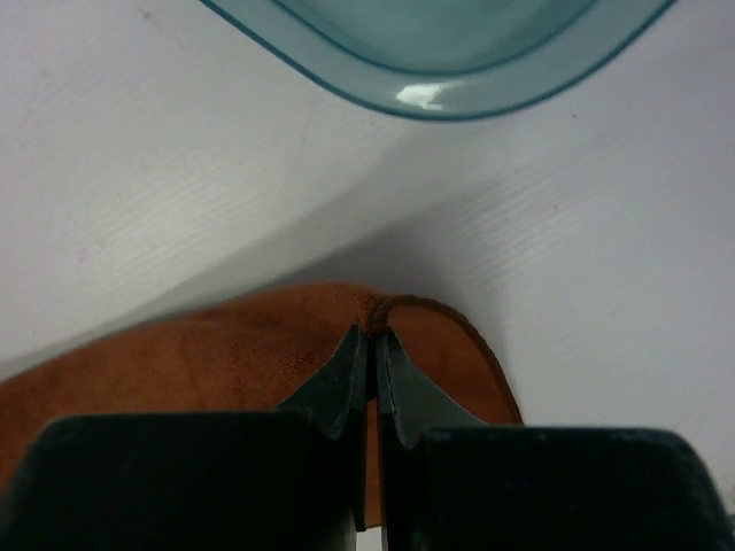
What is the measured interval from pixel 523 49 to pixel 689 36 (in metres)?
0.12

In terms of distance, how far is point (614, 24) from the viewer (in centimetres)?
12.9

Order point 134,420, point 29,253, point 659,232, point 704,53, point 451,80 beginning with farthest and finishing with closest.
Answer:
1. point 29,253
2. point 659,232
3. point 704,53
4. point 451,80
5. point 134,420

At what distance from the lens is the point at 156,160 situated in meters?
0.24

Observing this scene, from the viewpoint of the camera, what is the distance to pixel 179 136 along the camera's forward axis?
238 millimetres

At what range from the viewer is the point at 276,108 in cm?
22.9

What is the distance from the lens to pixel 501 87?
136mm

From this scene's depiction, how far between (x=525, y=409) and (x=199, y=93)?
10.26 inches

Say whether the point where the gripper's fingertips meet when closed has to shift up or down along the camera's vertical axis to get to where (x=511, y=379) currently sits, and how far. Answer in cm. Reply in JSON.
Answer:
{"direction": "down", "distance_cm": 4.1}

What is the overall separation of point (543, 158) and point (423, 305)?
98 mm

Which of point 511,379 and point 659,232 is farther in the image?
point 511,379

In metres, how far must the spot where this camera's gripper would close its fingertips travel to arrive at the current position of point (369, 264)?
0.11

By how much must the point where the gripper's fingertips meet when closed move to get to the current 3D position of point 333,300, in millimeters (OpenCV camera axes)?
(-22, -8, 95)

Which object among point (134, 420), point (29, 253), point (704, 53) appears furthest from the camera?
point (29, 253)

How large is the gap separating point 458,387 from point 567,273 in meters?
0.09

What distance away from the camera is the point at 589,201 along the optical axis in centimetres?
23.3

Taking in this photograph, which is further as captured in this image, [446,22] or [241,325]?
[241,325]

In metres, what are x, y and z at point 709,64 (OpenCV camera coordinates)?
(0.154, -0.101, 0.207)

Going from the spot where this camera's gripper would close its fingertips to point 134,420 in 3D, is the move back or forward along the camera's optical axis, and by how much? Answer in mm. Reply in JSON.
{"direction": "back", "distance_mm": 115}

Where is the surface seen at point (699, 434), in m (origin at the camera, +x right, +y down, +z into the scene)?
(0.203, 0.095, 0.280)

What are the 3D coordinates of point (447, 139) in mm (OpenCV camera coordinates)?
(36, -72, 228)

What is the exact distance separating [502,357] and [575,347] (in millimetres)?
43

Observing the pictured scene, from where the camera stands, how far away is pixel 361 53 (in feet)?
0.71

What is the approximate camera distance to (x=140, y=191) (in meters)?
0.25

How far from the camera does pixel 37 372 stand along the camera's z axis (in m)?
0.29

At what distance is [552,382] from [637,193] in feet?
0.39

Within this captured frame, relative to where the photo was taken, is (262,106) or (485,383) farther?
(485,383)
